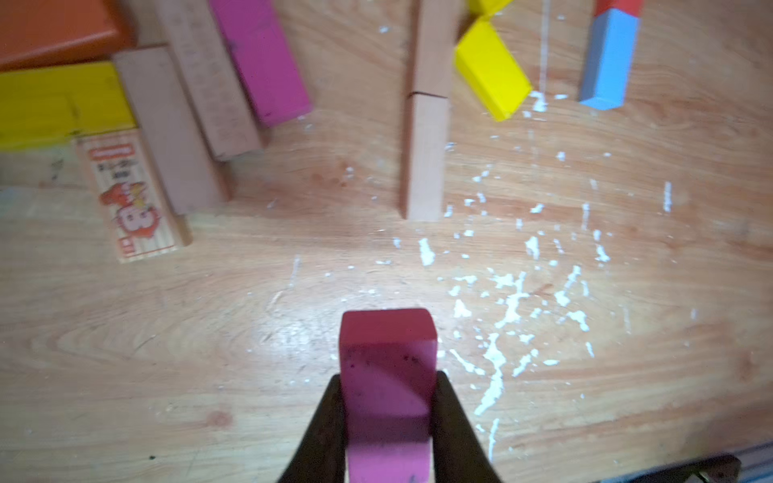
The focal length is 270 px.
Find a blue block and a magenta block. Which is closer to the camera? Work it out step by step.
Blue block: pixel (616, 25), depth ≈ 20.3 cm
Magenta block: pixel (248, 21), depth ≈ 14.1 cm
Compare the depths: 14.1 < 20.3
Closer: magenta block
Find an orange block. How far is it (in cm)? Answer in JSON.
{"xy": [92, 24], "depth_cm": 12.5}
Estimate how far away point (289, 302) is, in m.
0.179
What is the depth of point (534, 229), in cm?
22.5
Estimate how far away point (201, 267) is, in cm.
16.1
